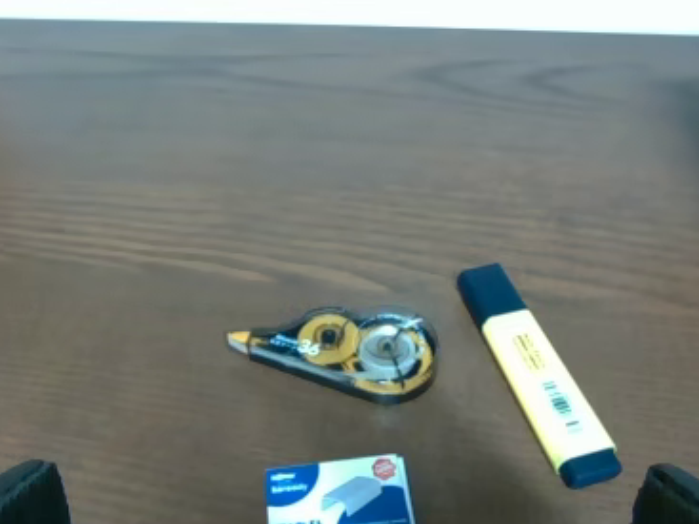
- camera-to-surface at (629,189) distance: 383 mm
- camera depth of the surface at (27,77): 528 mm
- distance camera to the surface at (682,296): 315 mm
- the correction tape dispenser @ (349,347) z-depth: 280 mm
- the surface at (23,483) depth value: 84 mm
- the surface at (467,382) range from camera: 278 mm
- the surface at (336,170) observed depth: 409 mm
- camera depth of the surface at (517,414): 264 mm
